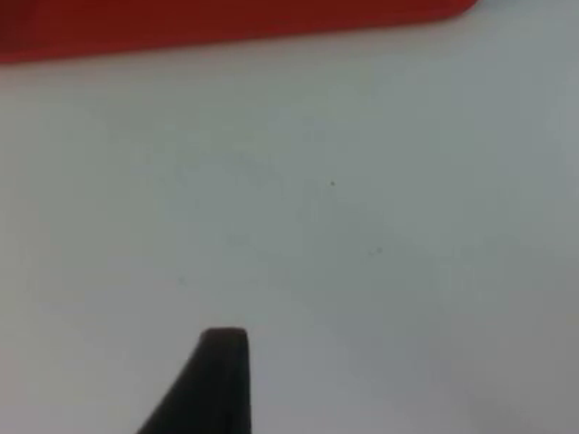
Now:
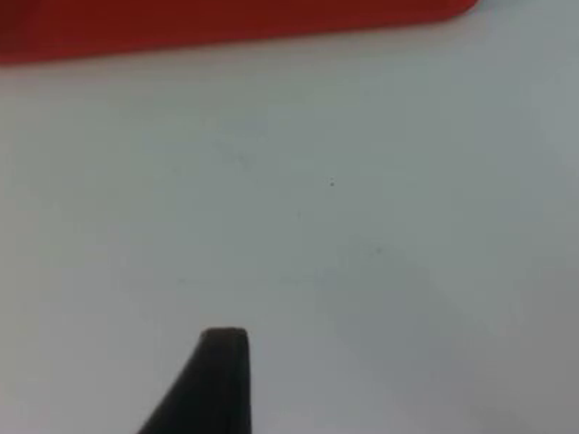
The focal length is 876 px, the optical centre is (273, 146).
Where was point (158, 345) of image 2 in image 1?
[159, 345]
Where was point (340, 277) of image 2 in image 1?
[341, 276]
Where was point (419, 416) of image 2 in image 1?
[421, 416]
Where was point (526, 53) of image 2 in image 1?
[528, 52]
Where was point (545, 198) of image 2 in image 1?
[547, 197]
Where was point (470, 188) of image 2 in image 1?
[472, 187]
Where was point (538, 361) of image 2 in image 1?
[540, 361]
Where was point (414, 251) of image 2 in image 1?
[416, 250]
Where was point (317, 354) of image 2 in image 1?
[319, 354]
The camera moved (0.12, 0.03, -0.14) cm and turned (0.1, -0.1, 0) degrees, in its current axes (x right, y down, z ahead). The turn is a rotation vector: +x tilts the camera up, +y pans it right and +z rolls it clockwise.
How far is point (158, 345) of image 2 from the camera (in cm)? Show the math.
In image 1: (159, 345)
Lens distortion: small
With the camera's turn undone = (159, 345) rotated by (-0.1, 0.1, 0) degrees = (161, 347)
Shift in x = 161 - 158 = 3 px, too small to triangulate
Estimated depth: about 42.7 cm
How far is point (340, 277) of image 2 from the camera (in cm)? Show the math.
In image 1: (341, 276)
Lens distortion: small
With the camera's turn undone = (341, 276) rotated by (-0.1, 0.1, 0) degrees = (343, 278)
Shift in x = 343 - 340 = 3 px, too small to triangulate
Estimated depth: about 45.1 cm
